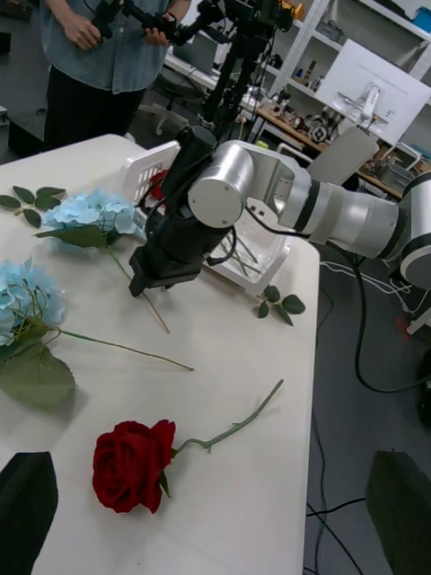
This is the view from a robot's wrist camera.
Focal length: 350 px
Would you mind estimating how wide the rose at (x=130, y=465) is?
[A] 5 in
[B] 3 in
Answer:
[B] 3 in
How much distance separates the camera from the rose at (x=130, y=465)?
[A] 35 in
[B] 21 in
[C] 56 in
[D] 13 in
Answer:
[D] 13 in
